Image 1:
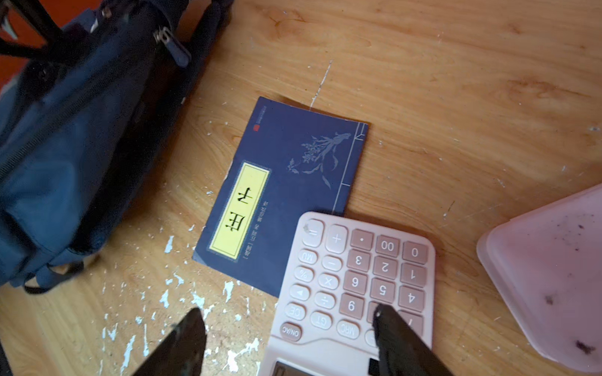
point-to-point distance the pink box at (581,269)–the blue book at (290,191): 22.2 cm
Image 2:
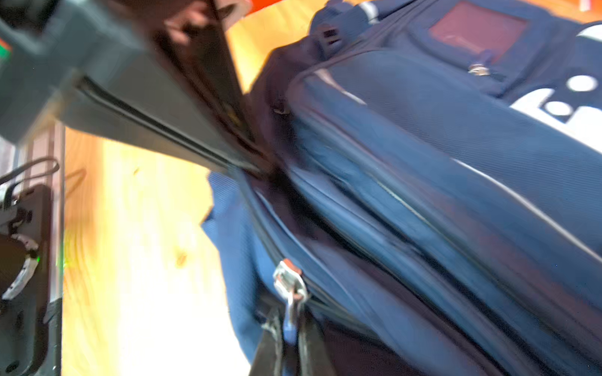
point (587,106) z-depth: 22.2 cm
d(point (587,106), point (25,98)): 35.9 cm
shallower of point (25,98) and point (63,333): point (25,98)
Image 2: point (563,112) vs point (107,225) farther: point (107,225)
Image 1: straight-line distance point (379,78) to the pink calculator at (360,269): 20.4 cm
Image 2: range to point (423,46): 26.3 cm
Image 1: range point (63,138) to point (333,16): 34.1 cm
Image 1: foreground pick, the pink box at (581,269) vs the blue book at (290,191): the pink box
